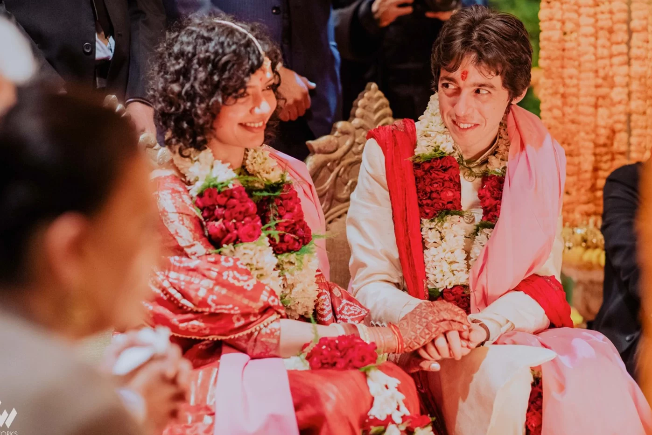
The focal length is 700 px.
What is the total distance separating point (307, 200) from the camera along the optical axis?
2331 millimetres

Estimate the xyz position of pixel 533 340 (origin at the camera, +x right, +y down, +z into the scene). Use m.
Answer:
(0.66, 0.39, 2.21)

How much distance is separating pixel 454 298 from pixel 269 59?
1.00 m

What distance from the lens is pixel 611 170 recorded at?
3281mm

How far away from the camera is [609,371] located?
2133mm

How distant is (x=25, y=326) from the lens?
50.8 inches

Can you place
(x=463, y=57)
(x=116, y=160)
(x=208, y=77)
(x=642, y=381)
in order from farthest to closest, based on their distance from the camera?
1. (x=642, y=381)
2. (x=463, y=57)
3. (x=208, y=77)
4. (x=116, y=160)

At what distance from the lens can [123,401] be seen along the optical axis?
142cm

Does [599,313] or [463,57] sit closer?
[463,57]

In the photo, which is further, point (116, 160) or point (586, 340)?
point (586, 340)

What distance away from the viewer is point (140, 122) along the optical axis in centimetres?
236

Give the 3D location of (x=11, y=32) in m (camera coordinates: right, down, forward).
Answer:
(-1.05, -0.62, 2.31)

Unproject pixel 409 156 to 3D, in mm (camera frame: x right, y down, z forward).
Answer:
(293, -215, 2460)

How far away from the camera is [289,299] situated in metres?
2.05

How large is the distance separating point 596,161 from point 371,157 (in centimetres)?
138

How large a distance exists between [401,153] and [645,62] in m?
1.22

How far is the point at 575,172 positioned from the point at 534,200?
1.10 metres

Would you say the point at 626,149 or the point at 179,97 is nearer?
the point at 179,97

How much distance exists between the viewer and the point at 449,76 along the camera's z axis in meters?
2.37

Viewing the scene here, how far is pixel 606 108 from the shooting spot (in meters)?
3.14

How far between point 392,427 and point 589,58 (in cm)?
202

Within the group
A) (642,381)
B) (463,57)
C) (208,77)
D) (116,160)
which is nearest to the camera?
(116,160)

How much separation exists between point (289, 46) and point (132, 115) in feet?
2.33
